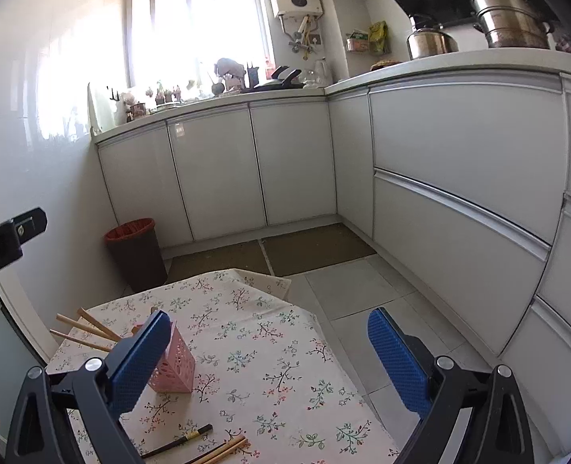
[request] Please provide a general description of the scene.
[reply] The image shows a kitchen with white cabinets along the walls and metal pots on the counter. In the foreground, a table covered with a floral cloth holds a perforated container lying on its side and several thin sticks. Dark gripper fingers are visible at the lower part of the view.
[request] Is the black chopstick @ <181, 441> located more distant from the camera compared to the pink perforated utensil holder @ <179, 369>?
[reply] no
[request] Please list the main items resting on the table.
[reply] Perforated container, several thin sticks, patterned cloth
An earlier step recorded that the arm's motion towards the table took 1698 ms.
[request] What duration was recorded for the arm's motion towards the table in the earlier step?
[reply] 1698 ms
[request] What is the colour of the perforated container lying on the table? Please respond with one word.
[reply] Pink
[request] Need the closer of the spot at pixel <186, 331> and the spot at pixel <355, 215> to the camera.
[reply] spot at pixel <186, 331>
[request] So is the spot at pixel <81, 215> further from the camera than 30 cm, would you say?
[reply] yes
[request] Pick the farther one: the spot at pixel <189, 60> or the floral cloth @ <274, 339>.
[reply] spot at pixel <189, 60>
